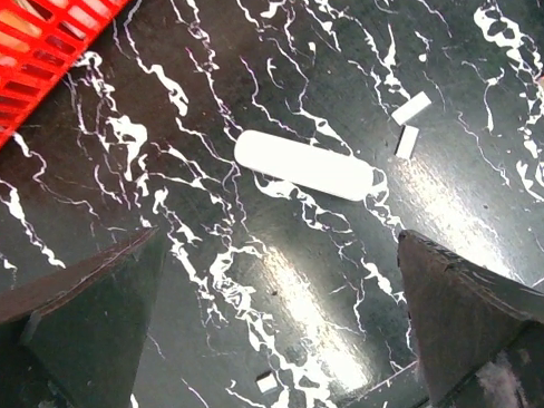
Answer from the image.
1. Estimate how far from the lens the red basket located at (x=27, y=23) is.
30.2 centimeters.
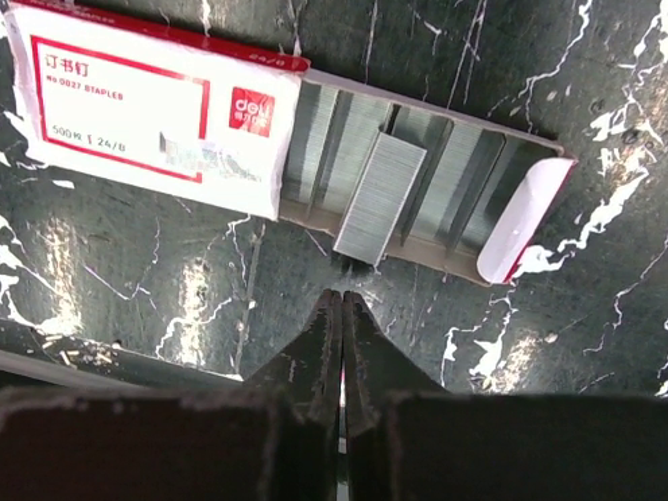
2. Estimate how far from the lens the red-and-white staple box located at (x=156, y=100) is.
12.3 centimeters.
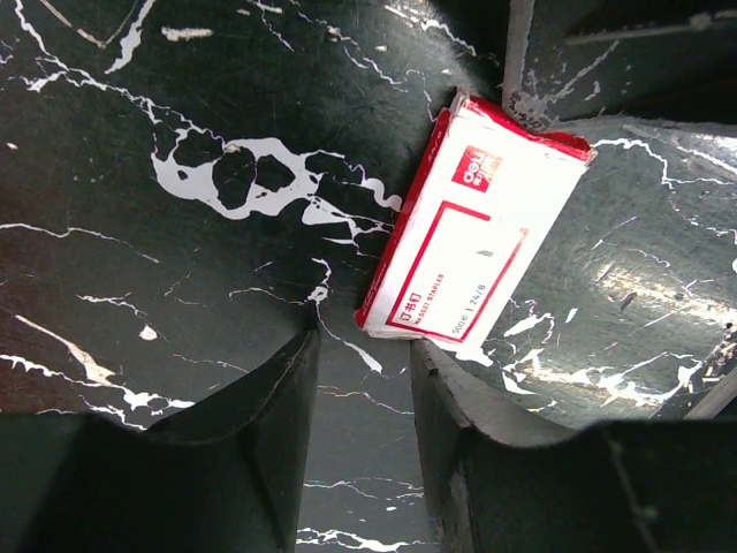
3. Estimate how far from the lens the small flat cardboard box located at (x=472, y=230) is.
12.2 centimeters.
